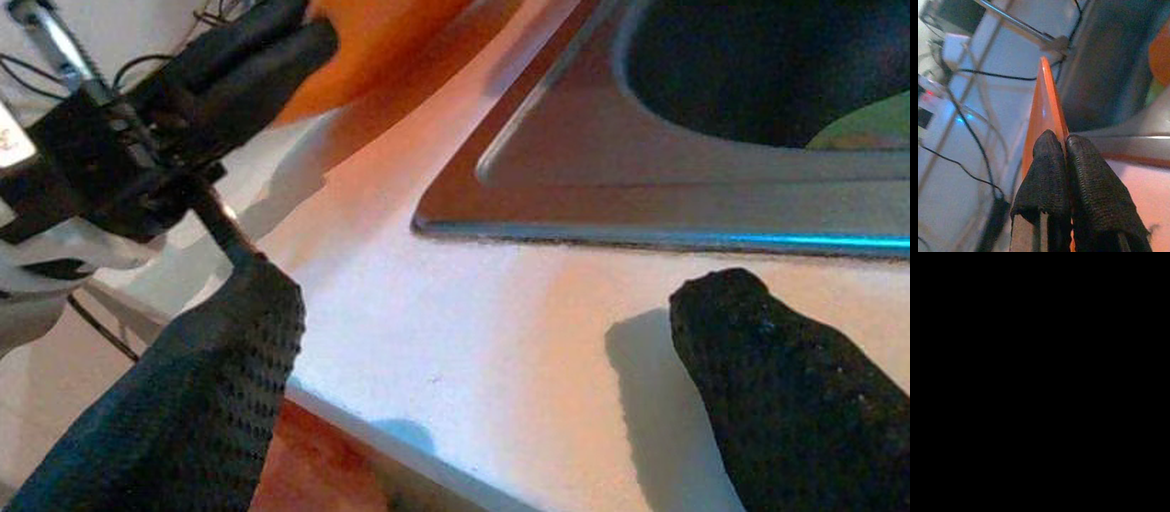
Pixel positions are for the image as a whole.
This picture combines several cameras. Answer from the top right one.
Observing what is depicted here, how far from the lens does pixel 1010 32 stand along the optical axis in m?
0.55

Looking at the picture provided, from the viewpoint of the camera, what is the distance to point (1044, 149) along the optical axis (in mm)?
80

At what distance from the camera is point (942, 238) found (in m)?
0.49

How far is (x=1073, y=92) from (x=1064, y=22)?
243 mm

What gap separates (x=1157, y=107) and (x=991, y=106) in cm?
42.9

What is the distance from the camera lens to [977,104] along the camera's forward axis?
0.52 meters

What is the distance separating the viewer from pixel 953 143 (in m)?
0.50

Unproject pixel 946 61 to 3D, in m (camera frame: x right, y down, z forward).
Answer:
(-0.228, -0.150, 0.496)

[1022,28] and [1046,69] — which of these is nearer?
[1046,69]

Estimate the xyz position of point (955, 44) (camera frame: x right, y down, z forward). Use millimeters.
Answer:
(-204, -189, 491)

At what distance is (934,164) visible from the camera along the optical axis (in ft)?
1.60

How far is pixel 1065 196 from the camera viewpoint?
0.204 feet

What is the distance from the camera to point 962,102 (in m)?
0.51

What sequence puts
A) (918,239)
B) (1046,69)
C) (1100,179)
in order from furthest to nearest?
(918,239) > (1046,69) > (1100,179)

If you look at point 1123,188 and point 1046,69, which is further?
point 1046,69

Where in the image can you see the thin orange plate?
[1045, 105]

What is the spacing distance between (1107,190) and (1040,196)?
0.064 ft

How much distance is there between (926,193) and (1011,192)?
0.630 ft
